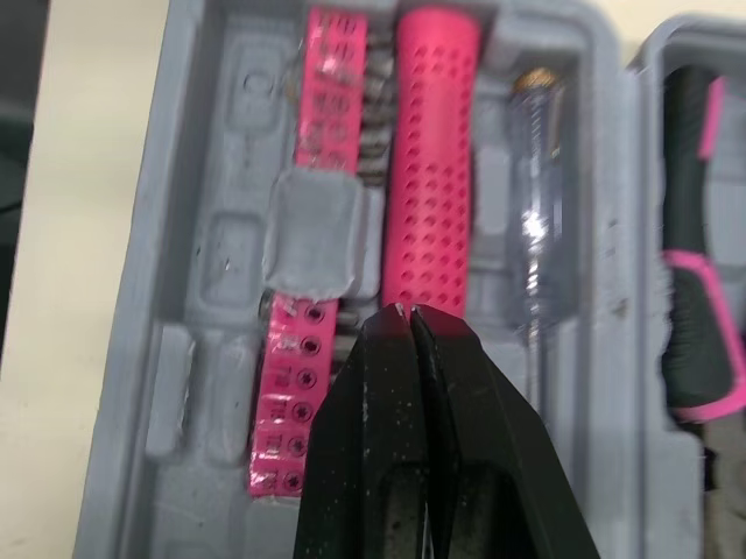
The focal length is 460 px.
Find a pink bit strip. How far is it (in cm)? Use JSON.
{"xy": [305, 339], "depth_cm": 10.8}
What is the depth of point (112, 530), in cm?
9.9
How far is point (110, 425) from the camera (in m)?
0.101
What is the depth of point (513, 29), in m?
0.122
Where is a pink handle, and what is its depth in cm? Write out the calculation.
Pixel: (430, 151)
Edges: (393, 157), (470, 162)
Span in pixels = sqrt((470 - 393)^2 + (162 - 157)^2) = 77 px
Physical span ≈ 2.0 cm
Depth = focal length * physical span / span in pixels = 460 * 2.0 / 77 = 11.9 cm
